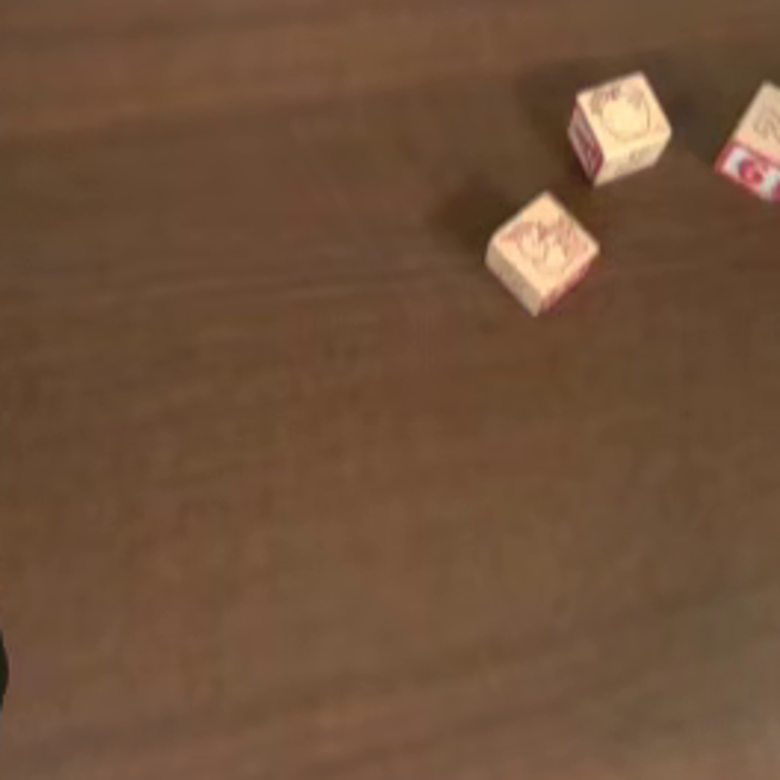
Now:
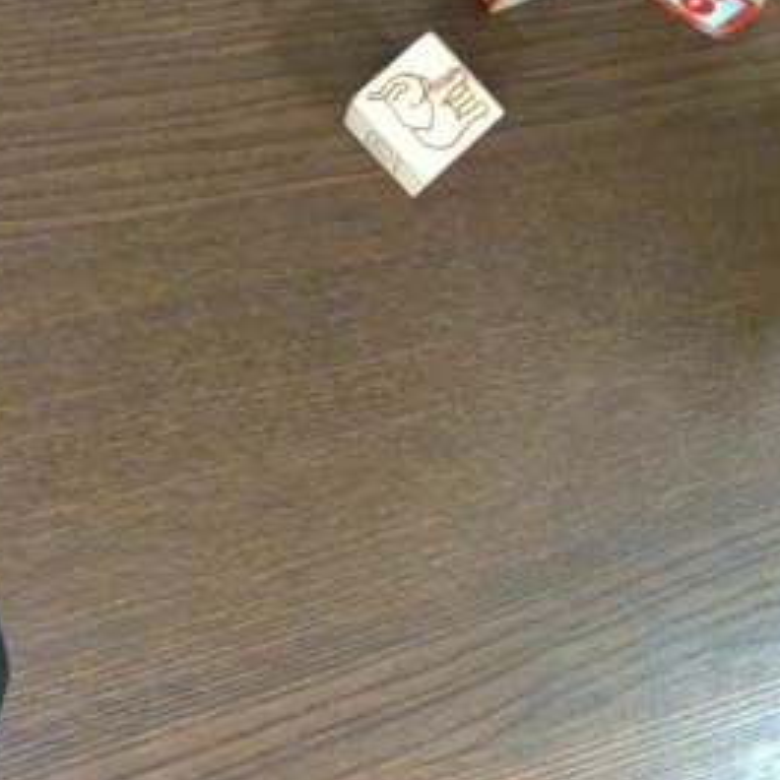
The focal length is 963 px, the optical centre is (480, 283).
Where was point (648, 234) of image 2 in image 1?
[720, 348]
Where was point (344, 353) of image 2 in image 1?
[481, 430]
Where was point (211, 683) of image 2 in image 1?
[371, 680]
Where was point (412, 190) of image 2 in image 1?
[533, 310]
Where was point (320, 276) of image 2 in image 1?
[465, 372]
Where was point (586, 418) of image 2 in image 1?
[671, 490]
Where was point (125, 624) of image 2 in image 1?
[311, 626]
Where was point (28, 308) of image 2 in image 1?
[258, 388]
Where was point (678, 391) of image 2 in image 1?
[748, 472]
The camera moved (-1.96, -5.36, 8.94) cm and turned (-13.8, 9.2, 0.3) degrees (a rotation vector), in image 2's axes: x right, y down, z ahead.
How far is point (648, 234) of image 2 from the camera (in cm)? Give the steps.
In image 1: (720, 348)
Lens distortion: small
With the camera's turn undone = (720, 348) rotated by (13.8, -9.2, -0.3) degrees = (562, 114)
Shift in y = 114 - 234 = -120 px
Pixels from centre = 114 - 283 = -169 px
Depth = (focal length * move down - pixels from centre * move ahead) / shift = (963 * (-5.36) - (-169) * 8.94) / (-120) = (-5161.68 - (-1510.86)) / (-120) = -3650.82 / (-120) = 30.4 cm
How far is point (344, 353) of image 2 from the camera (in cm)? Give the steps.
In image 1: (481, 430)
Lens distortion: small
With the camera's turn undone = (481, 430) rotated by (13.8, -9.2, -0.3) degrees = (325, 197)
Shift in y = 197 - 353 = -156 px
Pixels from centre = 197 - 283 = -86 px
Depth = (focal length * move down - pixels from centre * move ahead) / shift = (963 * (-5.36) - (-86) * 8.94) / (-156) = (-5161.68 - (-768.84)) / (-156) = -4392.84 / (-156) = 28.2 cm
